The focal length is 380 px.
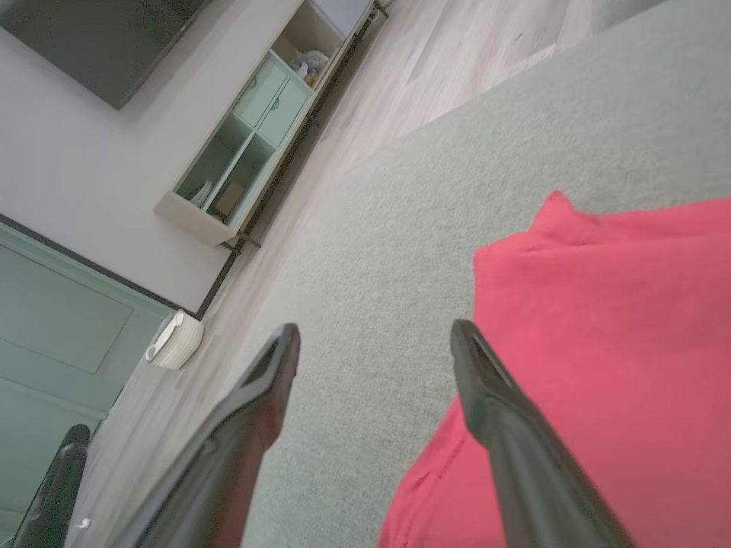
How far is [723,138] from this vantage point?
148 millimetres

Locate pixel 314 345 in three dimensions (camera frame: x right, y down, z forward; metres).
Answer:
(-0.043, 0.061, 0.312)

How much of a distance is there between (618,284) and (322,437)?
0.661ft

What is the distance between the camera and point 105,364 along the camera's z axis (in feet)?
7.238

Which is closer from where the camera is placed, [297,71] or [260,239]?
[260,239]

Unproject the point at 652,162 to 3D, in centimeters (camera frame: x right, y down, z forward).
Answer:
(12.8, -5.0, 16.6)

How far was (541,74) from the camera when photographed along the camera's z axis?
0.957 ft

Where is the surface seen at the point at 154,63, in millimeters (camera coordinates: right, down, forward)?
(-1087, -1087, 2001)

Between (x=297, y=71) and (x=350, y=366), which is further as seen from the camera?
(x=297, y=71)

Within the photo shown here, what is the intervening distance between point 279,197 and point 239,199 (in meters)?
0.267

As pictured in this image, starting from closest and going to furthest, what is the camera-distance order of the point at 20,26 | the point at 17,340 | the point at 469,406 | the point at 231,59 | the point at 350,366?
the point at 469,406 → the point at 350,366 → the point at 20,26 → the point at 17,340 → the point at 231,59

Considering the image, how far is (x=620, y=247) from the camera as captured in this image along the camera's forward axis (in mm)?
115

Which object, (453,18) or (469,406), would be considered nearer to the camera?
(469,406)

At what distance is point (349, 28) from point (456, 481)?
113.75 inches

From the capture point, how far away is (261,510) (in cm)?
26.4

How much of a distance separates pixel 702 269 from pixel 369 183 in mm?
353

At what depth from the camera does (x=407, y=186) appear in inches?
13.35

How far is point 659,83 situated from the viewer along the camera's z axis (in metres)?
0.192

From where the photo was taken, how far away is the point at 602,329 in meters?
0.110

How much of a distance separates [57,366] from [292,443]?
98.78 inches

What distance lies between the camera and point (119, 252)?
192.9 cm

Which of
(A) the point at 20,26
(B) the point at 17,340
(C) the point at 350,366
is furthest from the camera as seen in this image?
(B) the point at 17,340

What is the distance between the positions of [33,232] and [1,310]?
0.530m
